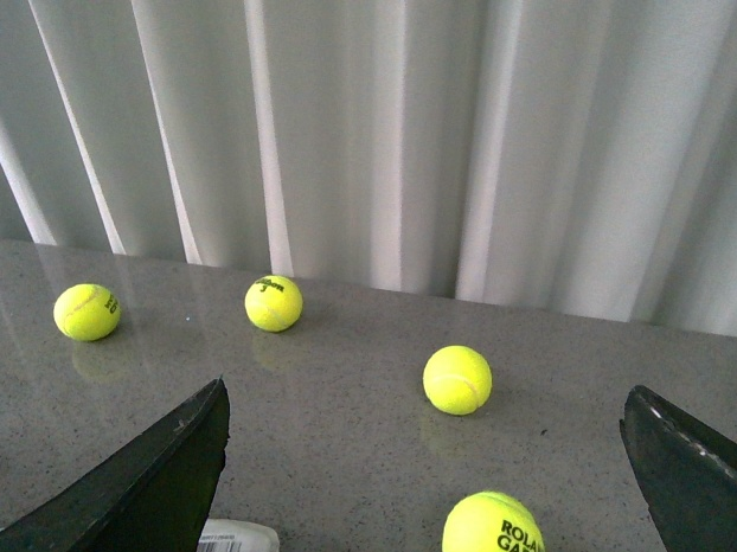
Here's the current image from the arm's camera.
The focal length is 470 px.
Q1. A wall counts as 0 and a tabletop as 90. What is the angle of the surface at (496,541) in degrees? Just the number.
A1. 66

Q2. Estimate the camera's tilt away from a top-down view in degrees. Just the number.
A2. 61

